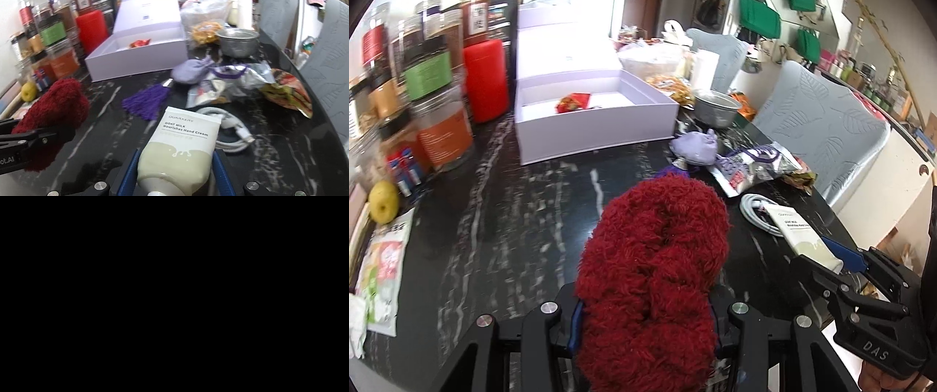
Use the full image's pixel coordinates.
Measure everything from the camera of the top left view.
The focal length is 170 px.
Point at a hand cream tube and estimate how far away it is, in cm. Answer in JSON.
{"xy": [180, 154], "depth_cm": 11.0}
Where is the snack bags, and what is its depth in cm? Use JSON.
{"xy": [238, 82], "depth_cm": 20.6}
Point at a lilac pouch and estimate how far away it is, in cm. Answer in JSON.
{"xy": [190, 71], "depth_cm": 26.4}
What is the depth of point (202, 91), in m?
0.221
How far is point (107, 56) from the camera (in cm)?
31.9
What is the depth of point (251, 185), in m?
0.075
